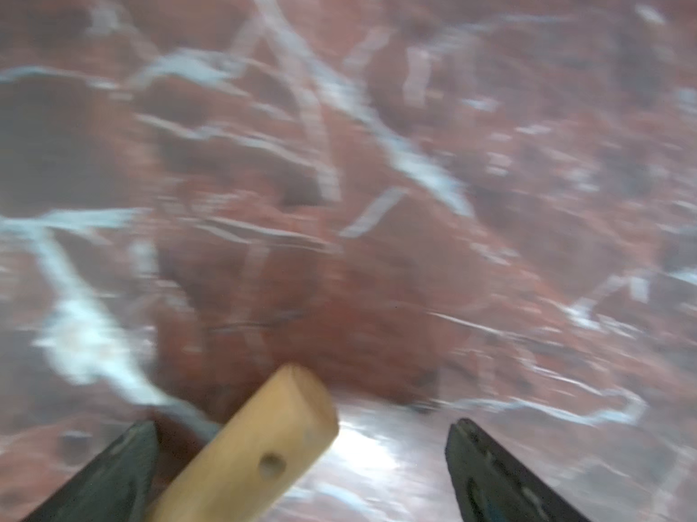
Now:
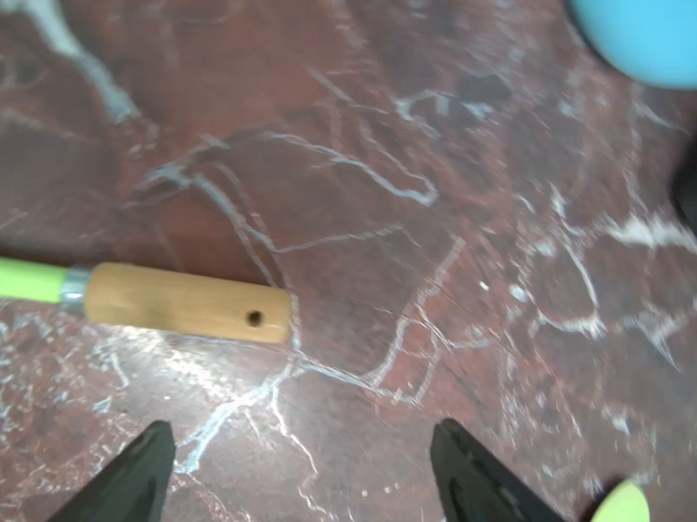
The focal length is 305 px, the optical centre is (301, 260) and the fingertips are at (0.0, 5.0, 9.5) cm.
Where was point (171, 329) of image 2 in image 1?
out of view
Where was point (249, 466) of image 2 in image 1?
out of view
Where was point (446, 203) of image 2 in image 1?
[660, 411]
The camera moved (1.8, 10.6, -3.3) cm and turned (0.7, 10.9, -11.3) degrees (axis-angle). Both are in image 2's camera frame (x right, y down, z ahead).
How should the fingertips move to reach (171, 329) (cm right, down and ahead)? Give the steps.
In image 1: out of view, so can't triangulate
Depth by eye ≈ 12.4 cm
Right of the camera = (x − centre x) × depth ÷ focal length = (171 − 301) × 12.4 ÷ 305 = -5.3 cm
Down from the camera = (y − centre y) × depth ÷ focal length = (329 − 260) × 12.4 ÷ 305 = 2.8 cm
From the fingertips = (right, down, depth) − fingertips = (-5.3, 2.8, 12.4) − (0.0, 5.0, 9.5) = (-5.3, -2.2, 2.9) cm
Would closing now pinch that exact spot? no
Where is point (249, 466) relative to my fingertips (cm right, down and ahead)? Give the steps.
In image 1: out of view, so can't triangulate
Depth by eye ≈ 16.4 cm
Right of the camera ≈ -2.8 cm
Down from the camera ≈ 10.5 cm
From the fingertips = (right, down, depth) − fingertips = (-2.8, 10.5, 16.4) − (0.0, 5.0, 9.5) = (-2.8, 5.5, 6.9) cm
Would closing now pinch that exact spot? no
